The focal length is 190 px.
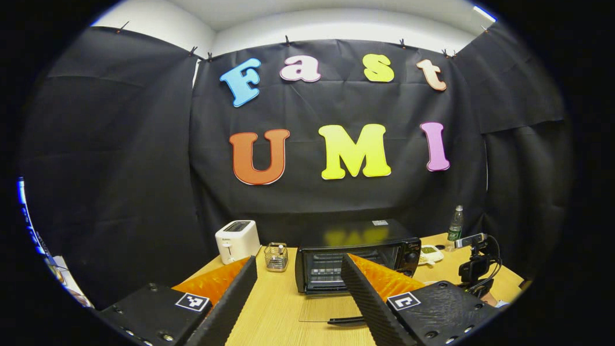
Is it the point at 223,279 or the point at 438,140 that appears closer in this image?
the point at 223,279

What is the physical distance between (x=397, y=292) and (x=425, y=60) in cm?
138.8

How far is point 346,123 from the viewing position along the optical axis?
885mm

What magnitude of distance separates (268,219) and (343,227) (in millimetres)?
432

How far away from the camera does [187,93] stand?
2.711ft

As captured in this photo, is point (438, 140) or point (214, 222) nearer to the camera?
point (438, 140)

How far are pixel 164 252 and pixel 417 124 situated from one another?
4.920ft

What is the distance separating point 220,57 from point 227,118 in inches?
22.96

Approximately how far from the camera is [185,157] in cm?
83.9

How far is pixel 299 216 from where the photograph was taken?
848mm

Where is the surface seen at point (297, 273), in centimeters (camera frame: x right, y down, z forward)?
(-2.4, 29.8, 42.3)

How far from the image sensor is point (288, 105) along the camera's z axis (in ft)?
2.995

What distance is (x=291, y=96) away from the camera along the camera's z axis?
912mm

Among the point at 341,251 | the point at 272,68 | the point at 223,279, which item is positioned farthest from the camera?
the point at 272,68

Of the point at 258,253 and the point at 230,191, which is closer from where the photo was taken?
the point at 258,253

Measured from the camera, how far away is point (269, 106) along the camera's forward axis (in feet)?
3.025

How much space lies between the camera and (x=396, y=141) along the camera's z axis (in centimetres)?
83.6

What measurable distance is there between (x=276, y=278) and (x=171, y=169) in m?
0.758

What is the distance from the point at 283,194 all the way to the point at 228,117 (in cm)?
57.5

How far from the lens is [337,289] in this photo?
421mm

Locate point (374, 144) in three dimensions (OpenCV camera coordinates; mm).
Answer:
(327, -159, 851)

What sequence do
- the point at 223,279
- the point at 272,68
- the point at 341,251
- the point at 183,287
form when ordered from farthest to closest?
the point at 272,68 > the point at 341,251 > the point at 223,279 > the point at 183,287

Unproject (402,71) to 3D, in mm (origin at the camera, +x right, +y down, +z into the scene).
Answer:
(572, -691, 842)
